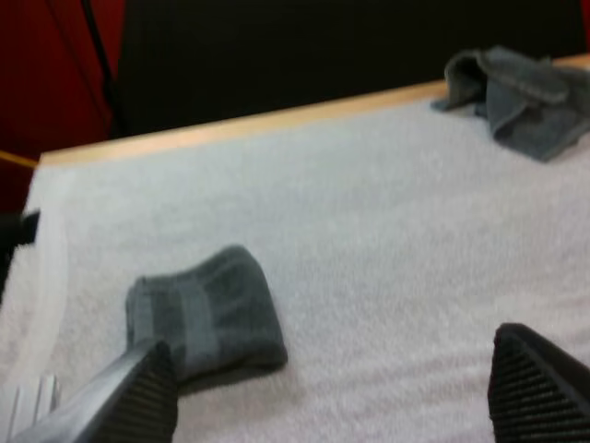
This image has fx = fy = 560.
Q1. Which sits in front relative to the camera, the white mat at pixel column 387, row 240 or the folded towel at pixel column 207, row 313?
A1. The folded towel.

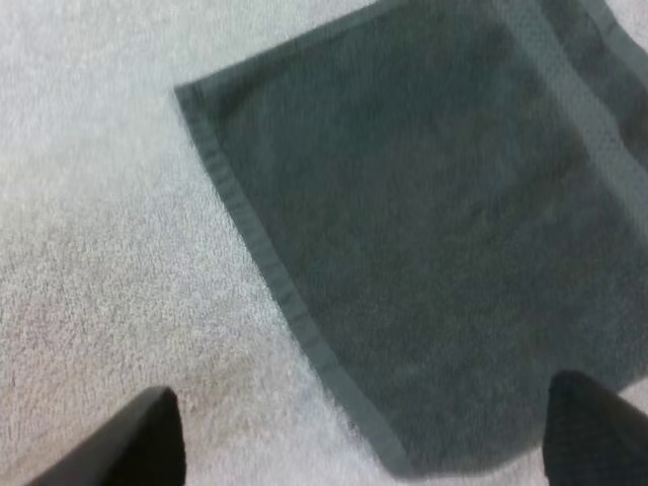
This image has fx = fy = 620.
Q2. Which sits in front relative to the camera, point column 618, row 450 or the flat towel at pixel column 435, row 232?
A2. Point column 618, row 450.

